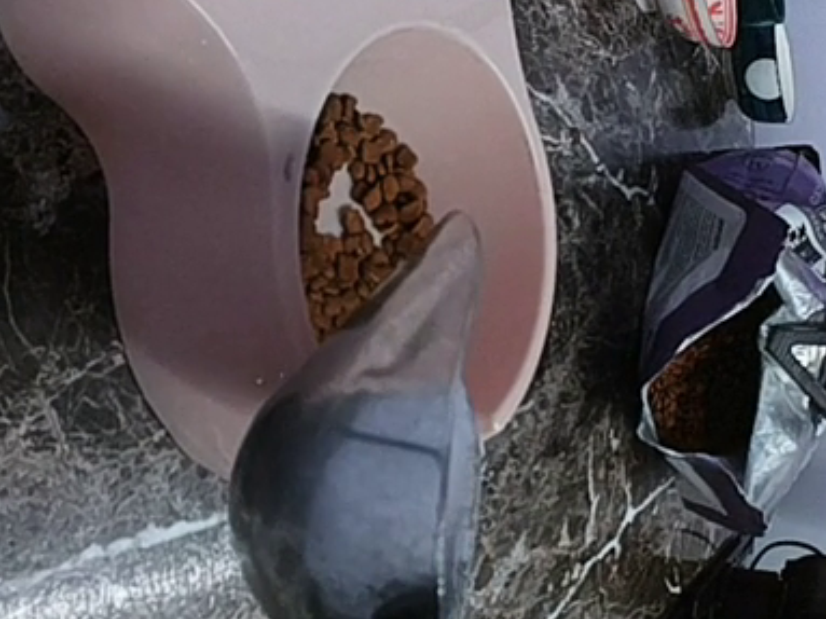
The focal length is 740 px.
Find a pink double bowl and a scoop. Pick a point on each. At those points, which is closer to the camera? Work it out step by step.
Pink double bowl: pixel (188, 3), depth: about 13.9 cm
Scoop: pixel (356, 471), depth: about 8.9 cm
Depths: 8.9 < 13.9
Closer: scoop
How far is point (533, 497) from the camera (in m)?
0.361
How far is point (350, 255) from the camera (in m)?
0.246
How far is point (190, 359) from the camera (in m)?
0.173
